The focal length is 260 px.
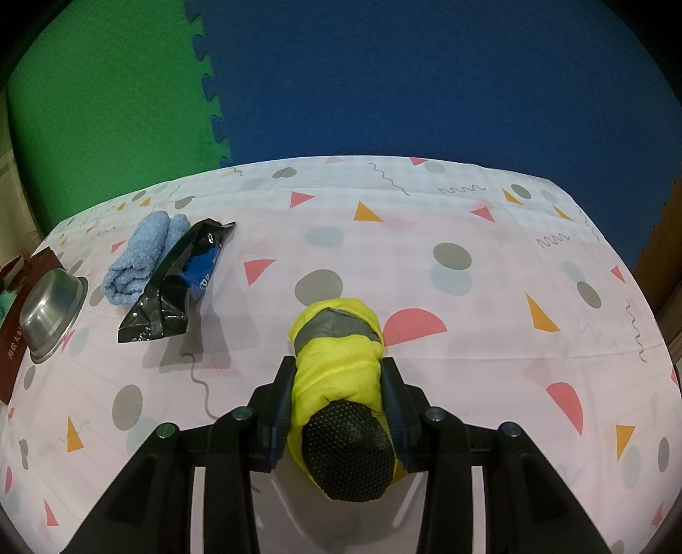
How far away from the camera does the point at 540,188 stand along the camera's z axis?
0.899 feet

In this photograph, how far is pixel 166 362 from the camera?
5.35 inches

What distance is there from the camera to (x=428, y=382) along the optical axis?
0.122 metres

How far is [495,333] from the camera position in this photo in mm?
137

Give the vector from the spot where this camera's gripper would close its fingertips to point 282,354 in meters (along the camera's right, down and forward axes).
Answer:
(-0.031, -0.003, 0.010)

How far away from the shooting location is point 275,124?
30.7 cm

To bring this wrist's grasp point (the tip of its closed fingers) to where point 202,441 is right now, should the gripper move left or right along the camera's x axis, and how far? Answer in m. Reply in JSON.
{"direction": "left", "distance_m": 0.044}

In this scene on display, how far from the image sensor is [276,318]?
156 millimetres

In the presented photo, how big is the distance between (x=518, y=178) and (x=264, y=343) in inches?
15.48

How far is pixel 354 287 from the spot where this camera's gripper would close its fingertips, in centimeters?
5.7

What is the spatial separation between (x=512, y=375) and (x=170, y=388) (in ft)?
0.644

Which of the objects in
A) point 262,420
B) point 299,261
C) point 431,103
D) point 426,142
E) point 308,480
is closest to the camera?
point 262,420

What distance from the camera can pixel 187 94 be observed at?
0.263m

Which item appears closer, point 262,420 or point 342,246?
point 262,420

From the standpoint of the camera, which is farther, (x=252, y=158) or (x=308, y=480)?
(x=252, y=158)

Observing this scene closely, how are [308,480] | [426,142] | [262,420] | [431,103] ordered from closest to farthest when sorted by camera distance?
[262,420] < [308,480] < [431,103] < [426,142]

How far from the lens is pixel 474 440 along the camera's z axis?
65mm

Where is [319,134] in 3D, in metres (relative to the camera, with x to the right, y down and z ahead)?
(-0.024, -0.221, 0.314)

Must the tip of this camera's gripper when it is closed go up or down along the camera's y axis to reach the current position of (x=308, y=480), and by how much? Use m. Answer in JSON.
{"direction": "down", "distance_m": 0.047}

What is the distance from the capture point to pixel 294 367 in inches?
4.25

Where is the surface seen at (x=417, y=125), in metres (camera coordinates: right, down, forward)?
(0.108, -0.227, 0.289)

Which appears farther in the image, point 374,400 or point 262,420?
point 374,400

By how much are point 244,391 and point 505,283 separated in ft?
0.610

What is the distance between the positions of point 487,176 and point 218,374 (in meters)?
0.369

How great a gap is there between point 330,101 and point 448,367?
33.8 cm

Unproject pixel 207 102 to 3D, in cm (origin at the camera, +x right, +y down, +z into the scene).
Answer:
(-19.4, -28.6, 27.9)

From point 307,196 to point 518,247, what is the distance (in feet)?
0.687
